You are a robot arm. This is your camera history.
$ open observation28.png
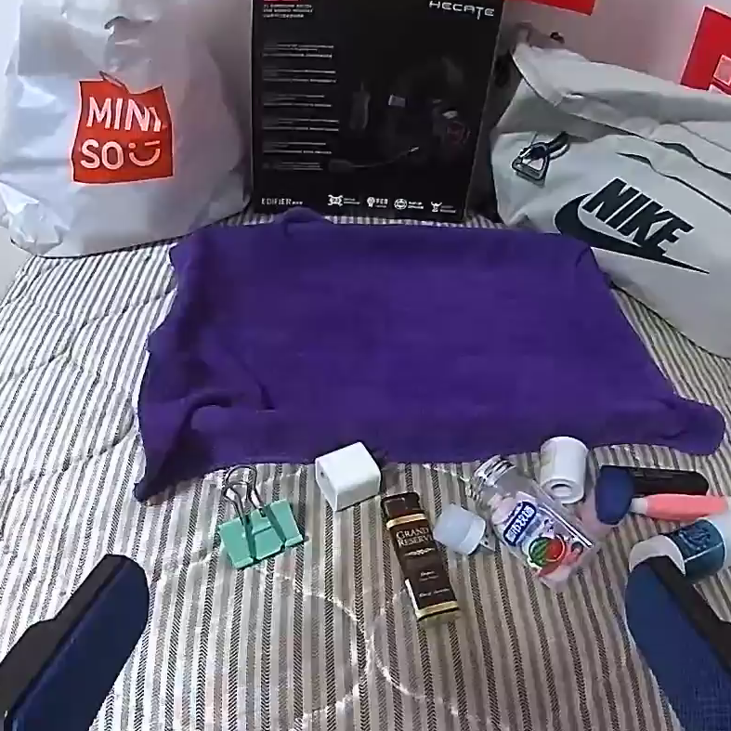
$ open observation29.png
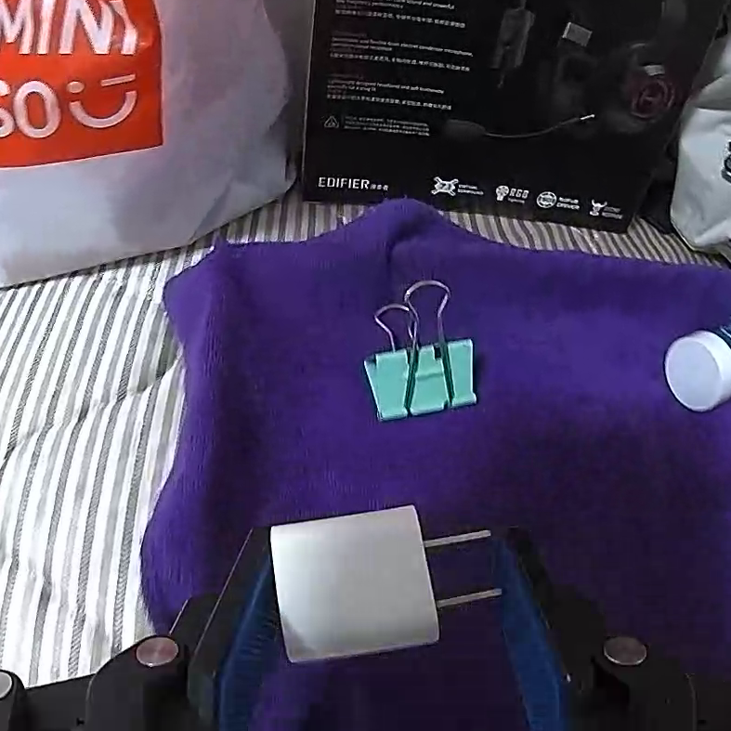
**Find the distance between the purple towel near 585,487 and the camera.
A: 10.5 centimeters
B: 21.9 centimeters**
B: 21.9 centimeters

